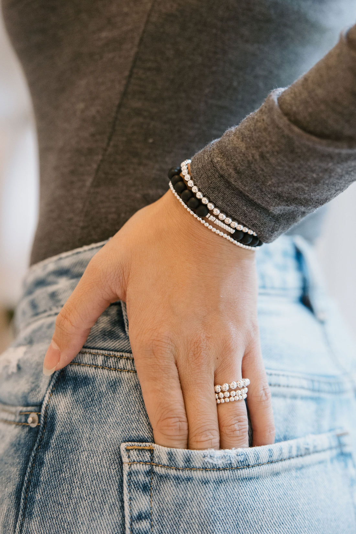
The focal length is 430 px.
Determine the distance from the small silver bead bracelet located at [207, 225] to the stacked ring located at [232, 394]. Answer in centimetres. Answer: 9.3
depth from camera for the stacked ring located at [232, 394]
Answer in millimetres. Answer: 235
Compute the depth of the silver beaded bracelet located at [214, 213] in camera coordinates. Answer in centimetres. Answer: 23.2
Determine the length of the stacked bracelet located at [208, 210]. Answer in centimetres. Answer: 6.2
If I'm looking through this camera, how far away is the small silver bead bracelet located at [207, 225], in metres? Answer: 0.235
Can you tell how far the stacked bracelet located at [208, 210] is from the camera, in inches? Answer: 9.2
